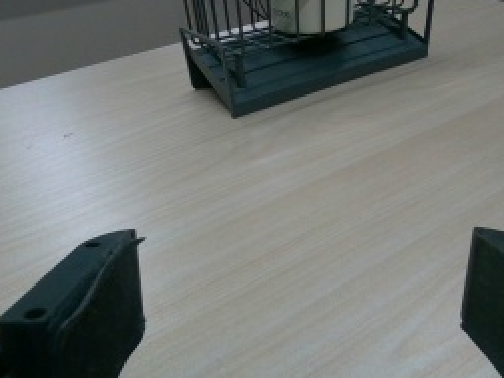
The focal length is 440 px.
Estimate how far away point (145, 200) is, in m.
0.293
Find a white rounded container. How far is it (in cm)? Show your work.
Pixel: (308, 15)
Opposite edges: (272, 7), (352, 7)
Size in the image = 352 − 272 = 80 px
Real size ≈ 7.9 cm
Depth = focal length × real size ÷ size in the image = 440 × 7.9 ÷ 80 = 43.5 cm
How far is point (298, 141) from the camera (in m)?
0.341
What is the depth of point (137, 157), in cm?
34.2
